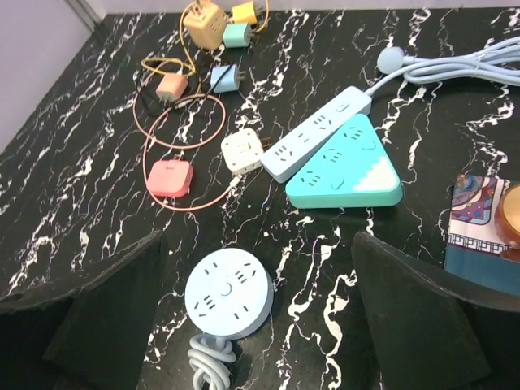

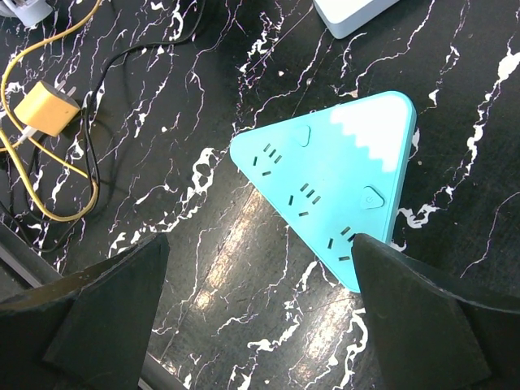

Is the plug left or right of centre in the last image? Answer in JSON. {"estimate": "left"}
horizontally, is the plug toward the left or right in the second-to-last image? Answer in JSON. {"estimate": "left"}
